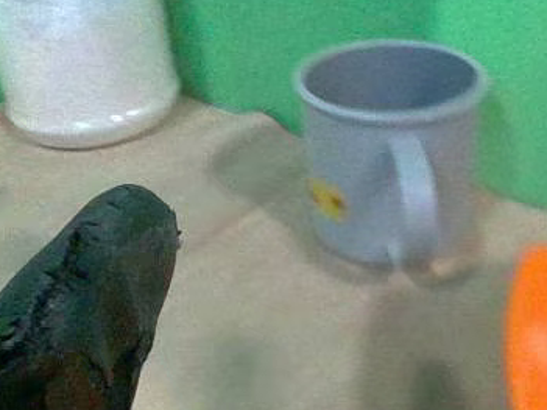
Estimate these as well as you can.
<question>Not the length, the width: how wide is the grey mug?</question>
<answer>7.4 centimetres.</answer>
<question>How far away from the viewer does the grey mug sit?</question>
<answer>24.5 centimetres.</answer>
